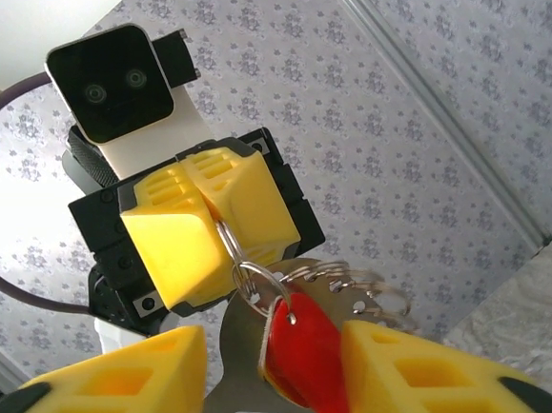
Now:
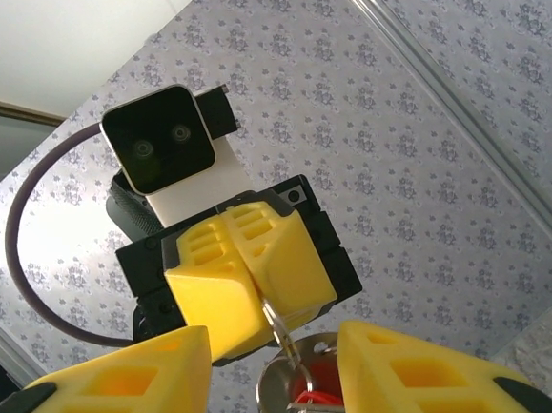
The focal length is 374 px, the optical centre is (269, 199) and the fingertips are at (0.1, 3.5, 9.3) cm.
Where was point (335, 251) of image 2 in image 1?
[298, 203]
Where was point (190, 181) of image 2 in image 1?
[147, 132]
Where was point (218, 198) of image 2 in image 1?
[178, 149]
